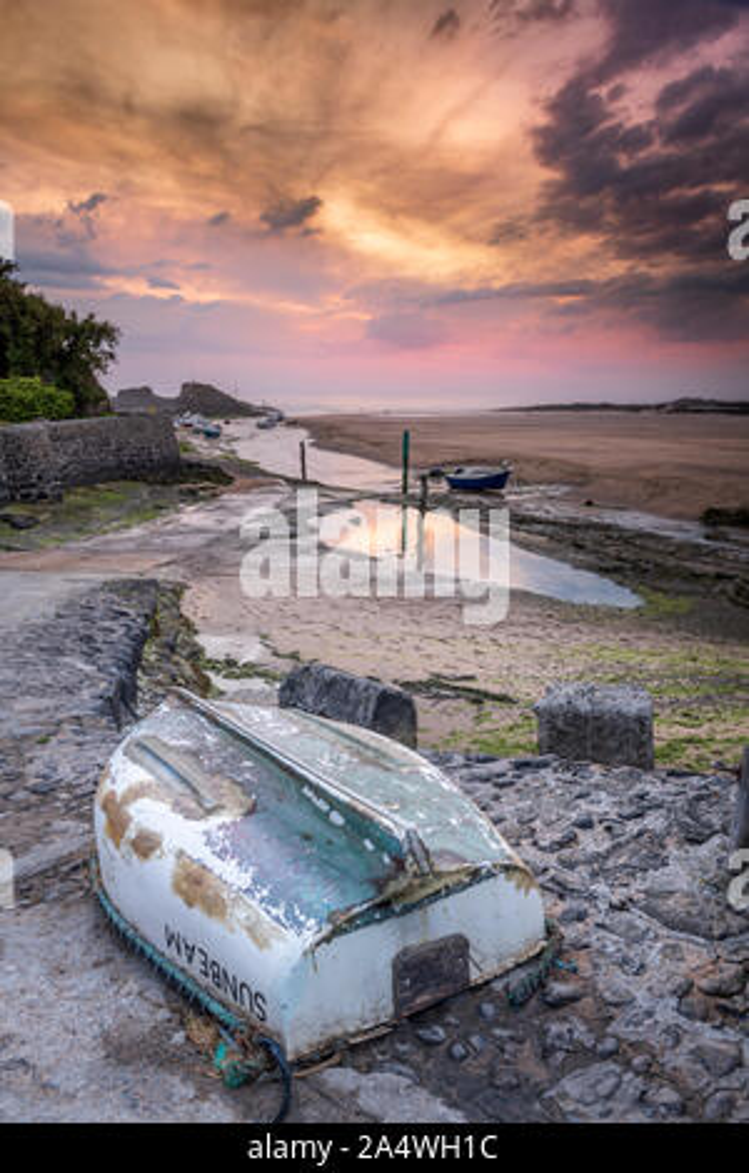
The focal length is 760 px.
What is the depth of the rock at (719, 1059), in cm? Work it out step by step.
Opposite edges: (691, 1052), (741, 1052)
Physical size ≈ 21.6 cm
Size in the image = 741 − 691 = 50 px
Distance from the camera = focal length × physical size ÷ size in the image = 760 × 21.6 ÷ 50 = 328.3 cm
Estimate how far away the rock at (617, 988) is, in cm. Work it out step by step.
Opposite edges: (608, 975), (622, 1005)
Physical size ≈ 16.1 cm
Size in the image = √((622 − 608)² + (1005 − 975)²) = 33 px
Distance from the camera = focal length × physical size ÷ size in the image = 760 × 16.1 ÷ 33 = 370.8 cm
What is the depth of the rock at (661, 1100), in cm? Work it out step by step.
Opposite edges: (645, 1102), (683, 1102)
Physical size ≈ 15.2 cm
Size in the image = 683 − 645 = 38 px
Distance from the camera = focal length × physical size ÷ size in the image = 760 × 15.2 ÷ 38 = 304.0 cm
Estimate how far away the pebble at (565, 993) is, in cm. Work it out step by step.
Opposite edges: (543, 994), (583, 994)
Physical size ≈ 18.9 cm
Size in the image = 583 − 543 = 40 px
Distance from the camera = focal length × physical size ÷ size in the image = 760 × 18.9 ÷ 40 = 359.1 cm
